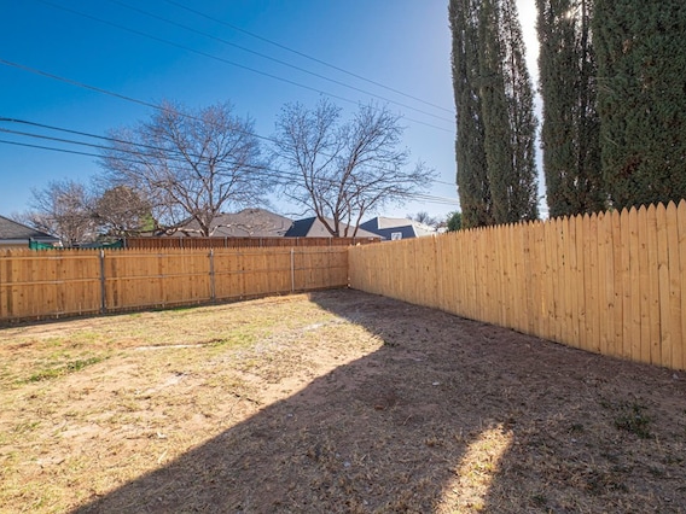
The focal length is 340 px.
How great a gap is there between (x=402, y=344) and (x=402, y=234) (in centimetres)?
2832

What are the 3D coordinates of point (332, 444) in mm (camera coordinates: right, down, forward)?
(-72, 1259, 2278)

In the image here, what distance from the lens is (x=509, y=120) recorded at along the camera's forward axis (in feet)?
21.3

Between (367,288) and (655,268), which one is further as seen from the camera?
(367,288)

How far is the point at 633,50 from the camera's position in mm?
3946

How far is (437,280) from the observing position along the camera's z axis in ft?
24.0

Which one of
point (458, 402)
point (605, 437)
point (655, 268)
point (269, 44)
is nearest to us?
point (605, 437)

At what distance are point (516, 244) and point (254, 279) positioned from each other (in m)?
8.08

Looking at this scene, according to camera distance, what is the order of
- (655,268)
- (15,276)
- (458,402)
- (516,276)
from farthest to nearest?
1. (15,276)
2. (516,276)
3. (655,268)
4. (458,402)

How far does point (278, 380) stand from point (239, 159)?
15279 millimetres

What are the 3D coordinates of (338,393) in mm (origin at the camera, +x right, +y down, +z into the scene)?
(-43, 1262, 3130)

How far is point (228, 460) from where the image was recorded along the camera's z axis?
2.13 metres

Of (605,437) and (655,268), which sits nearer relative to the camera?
(605,437)

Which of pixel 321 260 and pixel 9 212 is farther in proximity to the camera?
pixel 9 212

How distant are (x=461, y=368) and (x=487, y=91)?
5654 millimetres

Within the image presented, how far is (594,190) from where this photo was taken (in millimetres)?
4982

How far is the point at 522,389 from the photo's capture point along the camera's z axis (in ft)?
10.1

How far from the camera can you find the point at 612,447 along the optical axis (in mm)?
2113

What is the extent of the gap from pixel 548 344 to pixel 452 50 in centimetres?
682

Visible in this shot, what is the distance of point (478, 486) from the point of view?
1.82m

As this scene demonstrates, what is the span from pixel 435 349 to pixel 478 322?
5.75ft

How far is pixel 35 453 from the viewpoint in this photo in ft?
7.28

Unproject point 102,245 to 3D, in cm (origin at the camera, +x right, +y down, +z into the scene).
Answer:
(-1147, -54, 1592)
